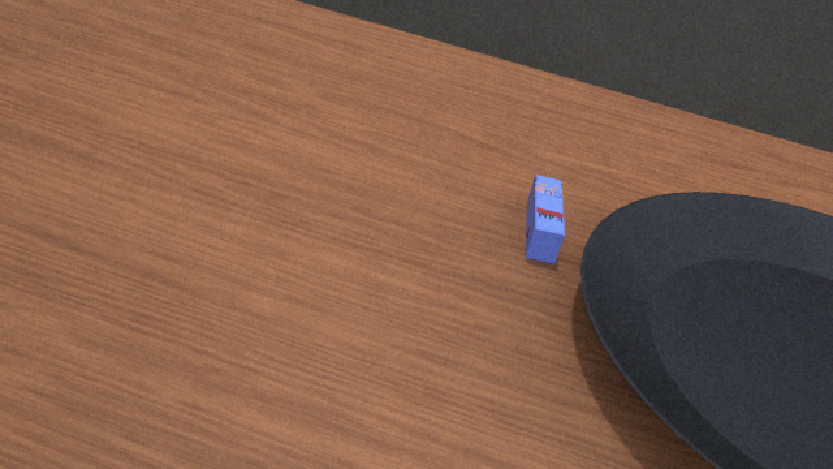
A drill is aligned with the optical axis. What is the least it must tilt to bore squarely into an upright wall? approx. 33 degrees
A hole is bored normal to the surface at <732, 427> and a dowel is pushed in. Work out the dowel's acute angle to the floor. approx. 90 degrees
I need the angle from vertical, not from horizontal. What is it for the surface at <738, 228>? approx. 64 degrees
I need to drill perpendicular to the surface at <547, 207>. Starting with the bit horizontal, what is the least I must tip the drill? approx. 90 degrees
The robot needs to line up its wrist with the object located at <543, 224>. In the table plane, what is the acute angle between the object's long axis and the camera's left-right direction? approx. 82 degrees
